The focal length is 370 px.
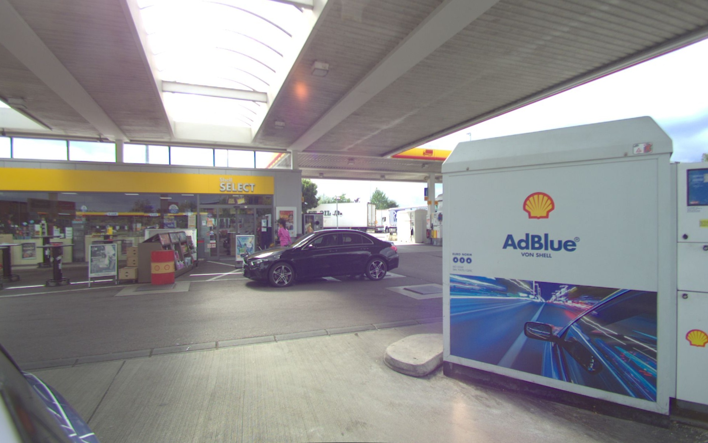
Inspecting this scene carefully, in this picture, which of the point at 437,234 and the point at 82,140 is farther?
the point at 437,234

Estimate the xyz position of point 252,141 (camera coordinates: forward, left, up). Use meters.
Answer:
(15.56, 4.09, 3.22)

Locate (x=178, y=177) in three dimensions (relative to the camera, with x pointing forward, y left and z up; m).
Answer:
(15.45, 7.13, 1.73)

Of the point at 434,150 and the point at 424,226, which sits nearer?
the point at 434,150

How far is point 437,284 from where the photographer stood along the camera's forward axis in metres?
9.62

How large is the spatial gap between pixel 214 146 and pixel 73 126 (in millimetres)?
5098

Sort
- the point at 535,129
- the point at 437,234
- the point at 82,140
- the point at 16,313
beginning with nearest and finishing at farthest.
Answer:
the point at 535,129
the point at 16,313
the point at 82,140
the point at 437,234

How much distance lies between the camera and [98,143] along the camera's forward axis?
583 inches

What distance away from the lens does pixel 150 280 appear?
1029cm

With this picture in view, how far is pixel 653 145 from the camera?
106 inches

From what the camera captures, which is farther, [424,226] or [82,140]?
[424,226]

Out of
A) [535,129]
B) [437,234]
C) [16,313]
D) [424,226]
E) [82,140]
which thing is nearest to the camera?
[535,129]

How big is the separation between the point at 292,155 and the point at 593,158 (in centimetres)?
1532

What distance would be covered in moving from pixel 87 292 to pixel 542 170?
1053cm

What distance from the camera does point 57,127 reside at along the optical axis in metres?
13.1

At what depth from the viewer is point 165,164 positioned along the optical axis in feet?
49.8

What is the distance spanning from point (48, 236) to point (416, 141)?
1520cm

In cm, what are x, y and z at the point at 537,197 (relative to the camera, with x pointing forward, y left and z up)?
(329, -169, 20)

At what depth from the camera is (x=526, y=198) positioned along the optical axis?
3216mm

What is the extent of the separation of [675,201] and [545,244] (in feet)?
2.91

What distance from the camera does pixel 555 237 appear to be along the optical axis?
3.09m

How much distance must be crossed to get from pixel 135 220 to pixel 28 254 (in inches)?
327

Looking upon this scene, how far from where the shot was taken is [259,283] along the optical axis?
1030 cm
